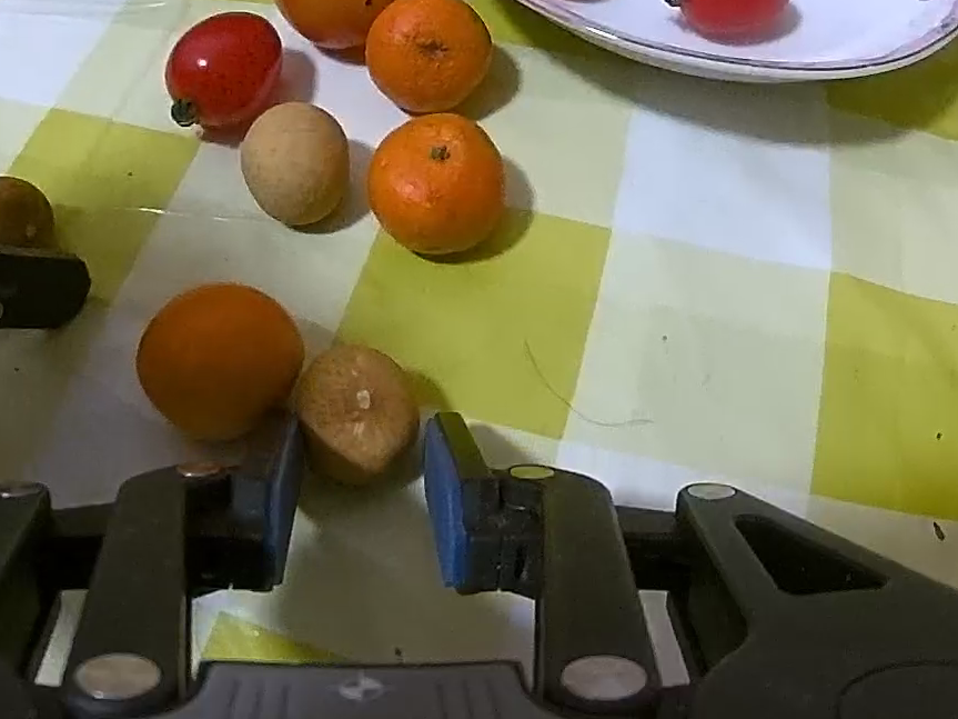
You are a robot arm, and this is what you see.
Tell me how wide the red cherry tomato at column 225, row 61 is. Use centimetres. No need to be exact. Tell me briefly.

Approximately 3 cm.

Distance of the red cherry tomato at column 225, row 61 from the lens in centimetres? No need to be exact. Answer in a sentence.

I'd say 21 cm.

